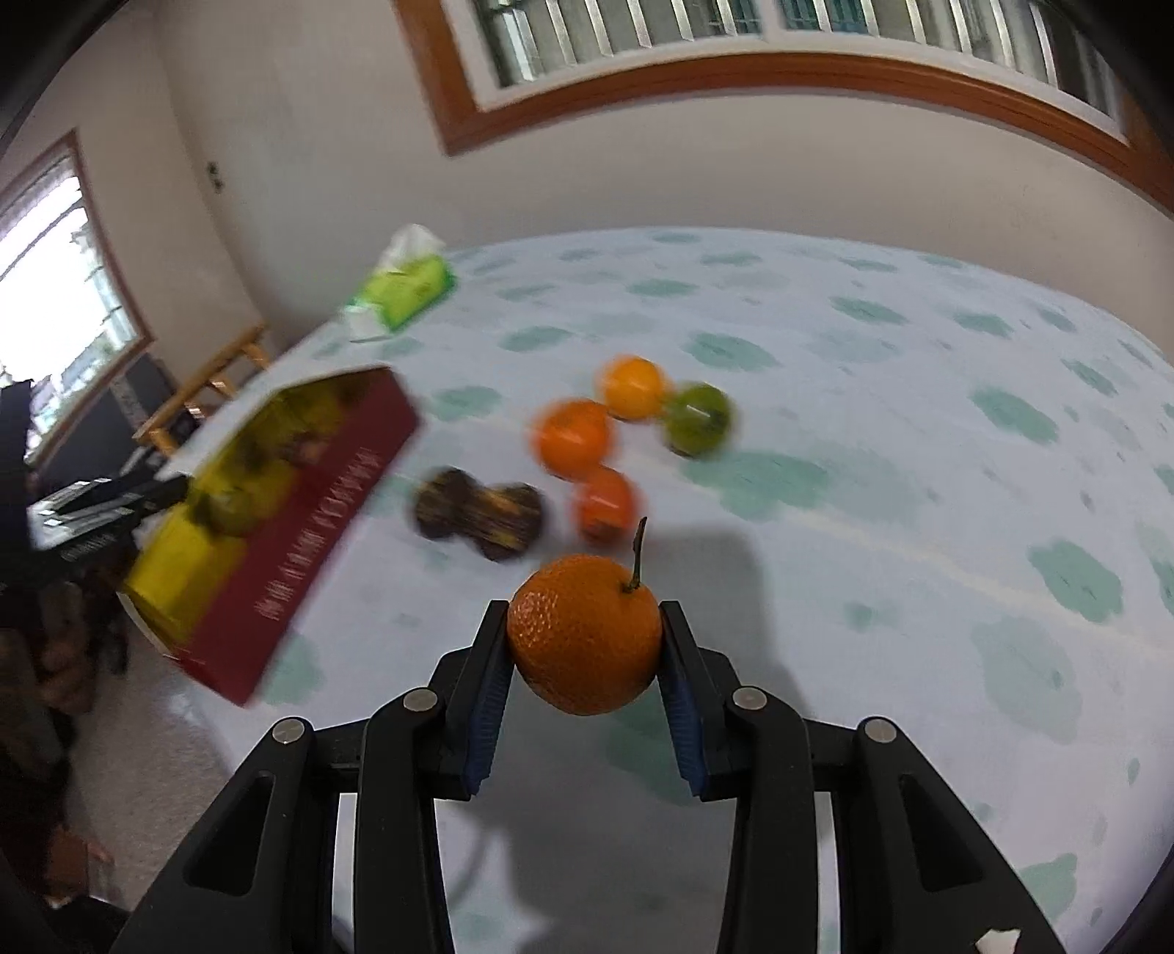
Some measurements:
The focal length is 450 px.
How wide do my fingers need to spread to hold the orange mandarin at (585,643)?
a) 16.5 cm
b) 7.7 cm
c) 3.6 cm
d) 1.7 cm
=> c)
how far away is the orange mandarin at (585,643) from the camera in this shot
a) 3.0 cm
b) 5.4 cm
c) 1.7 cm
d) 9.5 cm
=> d)
